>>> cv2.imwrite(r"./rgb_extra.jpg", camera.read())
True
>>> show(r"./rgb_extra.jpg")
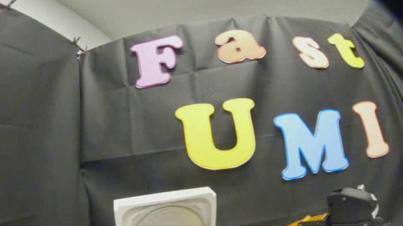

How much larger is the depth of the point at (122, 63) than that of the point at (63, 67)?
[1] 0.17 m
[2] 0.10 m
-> [1] 0.17 m
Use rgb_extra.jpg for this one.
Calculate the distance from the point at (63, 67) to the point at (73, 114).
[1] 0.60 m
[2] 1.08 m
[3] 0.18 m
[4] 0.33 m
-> [4] 0.33 m
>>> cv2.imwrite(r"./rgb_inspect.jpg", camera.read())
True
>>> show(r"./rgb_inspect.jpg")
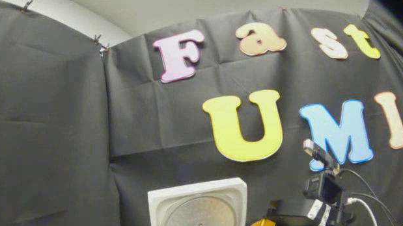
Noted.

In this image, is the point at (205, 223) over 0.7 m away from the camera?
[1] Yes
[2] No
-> [2] No
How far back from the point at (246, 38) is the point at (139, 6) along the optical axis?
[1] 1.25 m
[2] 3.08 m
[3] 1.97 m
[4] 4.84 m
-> [1] 1.25 m
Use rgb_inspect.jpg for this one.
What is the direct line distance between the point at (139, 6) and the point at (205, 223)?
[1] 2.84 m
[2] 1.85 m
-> [1] 2.84 m
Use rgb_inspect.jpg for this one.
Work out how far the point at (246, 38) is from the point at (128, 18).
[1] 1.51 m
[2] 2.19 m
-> [2] 2.19 m
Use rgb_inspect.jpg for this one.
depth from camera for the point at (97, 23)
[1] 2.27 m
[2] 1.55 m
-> [1] 2.27 m
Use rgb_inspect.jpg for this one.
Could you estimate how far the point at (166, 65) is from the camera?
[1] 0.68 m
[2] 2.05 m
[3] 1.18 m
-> [3] 1.18 m
